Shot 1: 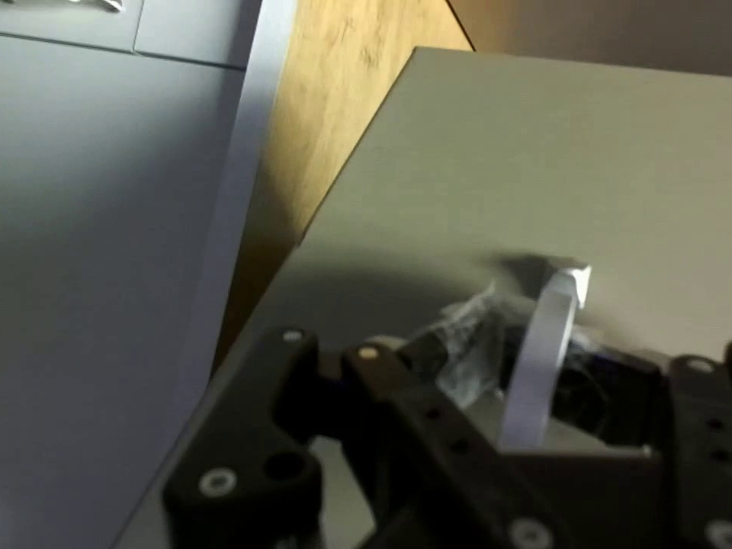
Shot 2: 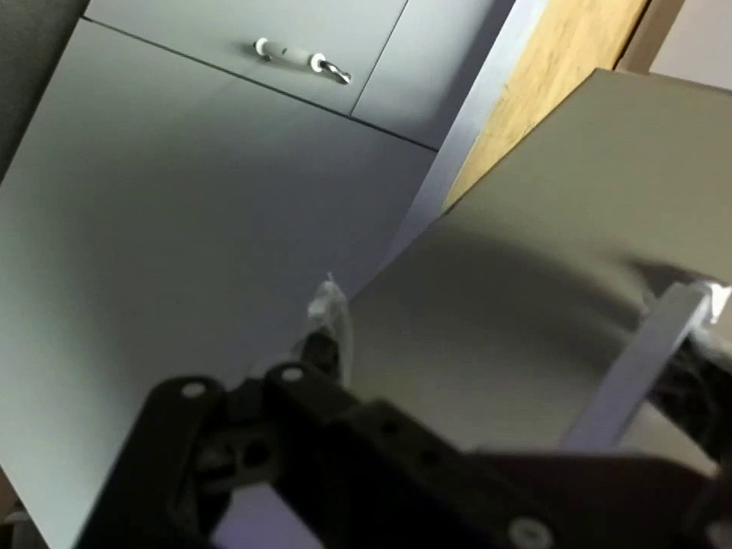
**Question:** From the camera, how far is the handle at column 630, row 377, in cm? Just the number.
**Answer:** 13.9

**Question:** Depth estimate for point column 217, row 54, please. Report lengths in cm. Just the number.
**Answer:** 64.0

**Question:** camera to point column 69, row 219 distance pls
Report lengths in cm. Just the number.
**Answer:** 71.1

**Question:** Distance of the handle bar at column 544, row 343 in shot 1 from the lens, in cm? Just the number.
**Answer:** 14.0

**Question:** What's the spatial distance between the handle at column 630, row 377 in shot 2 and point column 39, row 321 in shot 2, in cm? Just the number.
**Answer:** 71.4

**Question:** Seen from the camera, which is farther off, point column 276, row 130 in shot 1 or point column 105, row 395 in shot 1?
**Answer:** point column 105, row 395 in shot 1

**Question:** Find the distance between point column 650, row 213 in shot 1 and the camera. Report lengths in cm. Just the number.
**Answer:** 19.0

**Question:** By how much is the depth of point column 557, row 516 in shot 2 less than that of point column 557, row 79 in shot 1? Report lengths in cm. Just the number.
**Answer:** 16.4

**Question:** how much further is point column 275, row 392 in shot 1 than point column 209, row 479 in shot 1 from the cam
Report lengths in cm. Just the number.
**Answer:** 2.1

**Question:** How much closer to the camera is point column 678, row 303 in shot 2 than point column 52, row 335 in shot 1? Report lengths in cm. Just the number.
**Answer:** 29.9

